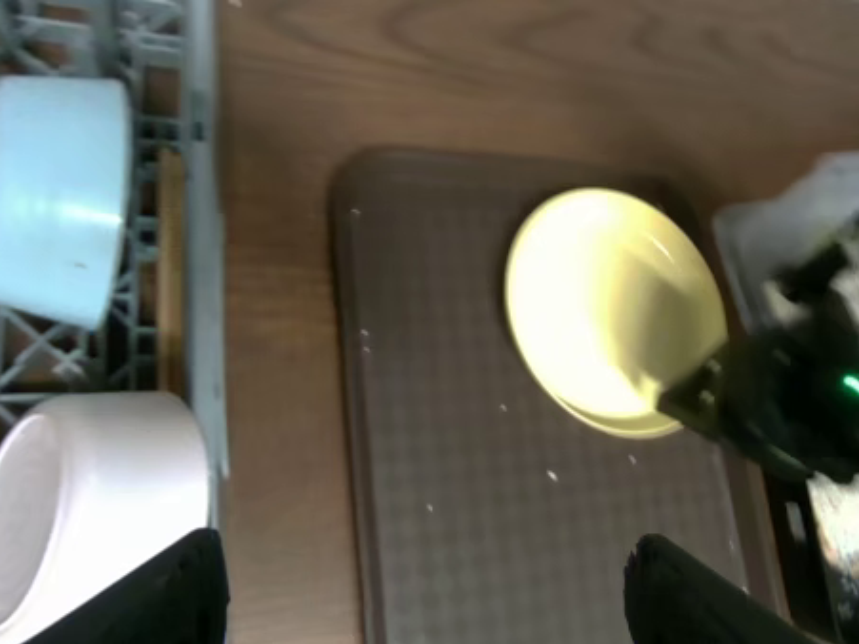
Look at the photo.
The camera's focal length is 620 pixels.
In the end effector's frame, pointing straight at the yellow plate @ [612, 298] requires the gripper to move down.
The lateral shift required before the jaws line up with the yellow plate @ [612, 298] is 5.4 in right.
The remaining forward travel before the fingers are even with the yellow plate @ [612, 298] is 14.4 in.
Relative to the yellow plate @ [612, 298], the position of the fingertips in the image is lower.
